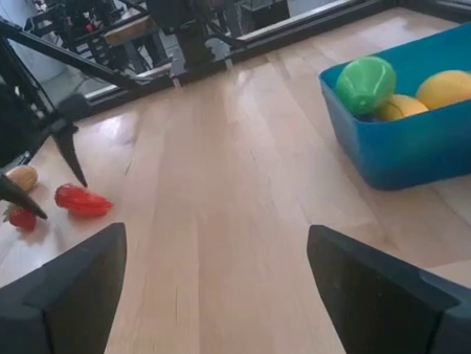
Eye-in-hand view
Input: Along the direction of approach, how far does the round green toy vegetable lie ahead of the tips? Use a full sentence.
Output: Along where the gripper points, the separation between its tips and the round green toy vegetable is 0.207 meters.
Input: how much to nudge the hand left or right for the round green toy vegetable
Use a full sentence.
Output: Seen from the wrist camera, the round green toy vegetable is offset from the fingertips by 0.140 meters to the right.
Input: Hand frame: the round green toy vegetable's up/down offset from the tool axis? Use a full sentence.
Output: From the hand camera's perspective, the round green toy vegetable is offset from the gripper centerline by 0.039 meters up.
